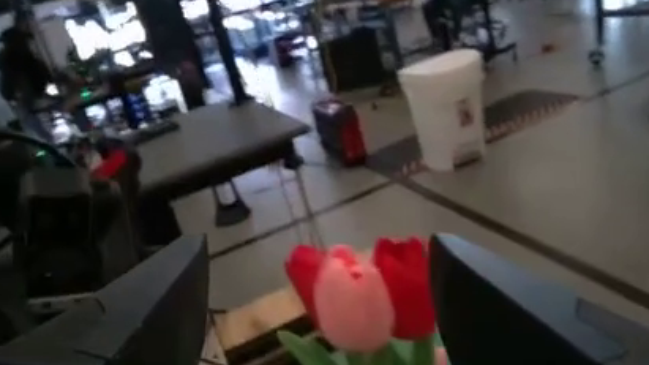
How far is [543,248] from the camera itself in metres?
2.144

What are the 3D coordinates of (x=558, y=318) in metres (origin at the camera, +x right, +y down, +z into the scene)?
(0.031, 0.018, 0.073)

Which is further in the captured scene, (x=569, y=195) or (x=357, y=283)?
(x=569, y=195)

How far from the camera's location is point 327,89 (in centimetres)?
468.6

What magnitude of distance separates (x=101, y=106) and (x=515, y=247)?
108.75 inches

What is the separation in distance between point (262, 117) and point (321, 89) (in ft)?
11.333

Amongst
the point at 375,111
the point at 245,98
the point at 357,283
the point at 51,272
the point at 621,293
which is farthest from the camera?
the point at 375,111

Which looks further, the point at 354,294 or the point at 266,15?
the point at 266,15

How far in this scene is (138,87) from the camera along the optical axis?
3.491 meters

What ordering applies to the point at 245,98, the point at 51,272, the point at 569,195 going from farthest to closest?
the point at 569,195
the point at 245,98
the point at 51,272

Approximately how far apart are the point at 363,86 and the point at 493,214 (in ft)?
8.446

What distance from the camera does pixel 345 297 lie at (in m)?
0.213

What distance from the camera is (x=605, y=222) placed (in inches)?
87.28

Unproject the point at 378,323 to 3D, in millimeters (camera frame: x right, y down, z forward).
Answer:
(21, 57, 215)

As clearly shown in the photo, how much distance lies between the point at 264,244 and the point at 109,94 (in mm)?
1690

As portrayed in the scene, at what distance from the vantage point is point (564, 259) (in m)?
2.055

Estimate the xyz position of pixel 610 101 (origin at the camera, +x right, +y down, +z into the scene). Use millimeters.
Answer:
(1719, -492, 3272)

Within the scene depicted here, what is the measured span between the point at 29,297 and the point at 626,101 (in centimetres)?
355.2

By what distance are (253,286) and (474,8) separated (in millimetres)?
3247

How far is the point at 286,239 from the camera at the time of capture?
2682mm

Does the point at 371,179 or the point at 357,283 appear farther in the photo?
the point at 371,179

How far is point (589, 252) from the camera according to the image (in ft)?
6.770

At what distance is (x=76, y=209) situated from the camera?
1.052 feet
